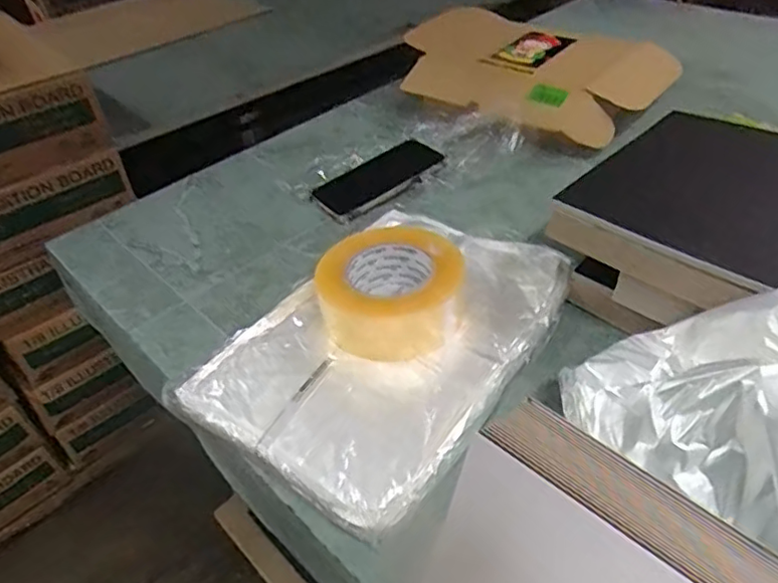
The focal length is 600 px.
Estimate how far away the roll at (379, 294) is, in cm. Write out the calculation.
Edges: (313, 281), (463, 281)
Actual span ~ 13.6 cm
Span in pixels = 463 - 313 = 150 px
Distance = focal length * actual span / span in pixels = 600 * 13.6 / 150 = 54.4 cm
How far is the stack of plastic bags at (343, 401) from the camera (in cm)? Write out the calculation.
Edges: (550, 248), (332, 521)
Actual span ~ 31.0 cm
Span in pixels = sqrt((550 - 332)**2 + (521 - 248)**2) = 349 px
Distance = focal length * actual span / span in pixels = 600 * 31.0 / 349 = 53.3 cm
